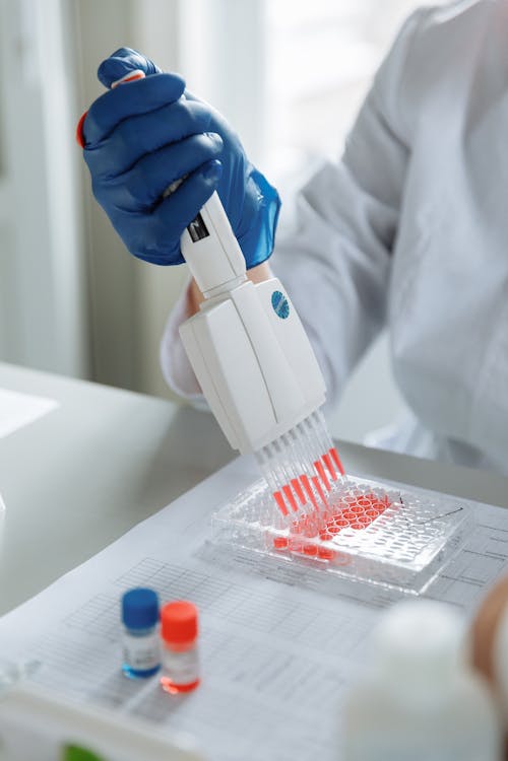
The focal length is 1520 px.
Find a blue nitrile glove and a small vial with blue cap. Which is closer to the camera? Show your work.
Blue nitrile glove: at (164, 155), depth ≈ 87.1 cm
Small vial with blue cap: at (140, 633), depth ≈ 71.9 cm
Compare the depths: 71.9 < 87.1
Answer: small vial with blue cap
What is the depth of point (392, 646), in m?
0.55
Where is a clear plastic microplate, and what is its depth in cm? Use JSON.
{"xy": [350, 534], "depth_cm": 84.6}
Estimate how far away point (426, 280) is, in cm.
112.3
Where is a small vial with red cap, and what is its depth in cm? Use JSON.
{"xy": [180, 647], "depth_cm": 71.1}
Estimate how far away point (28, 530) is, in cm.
88.0
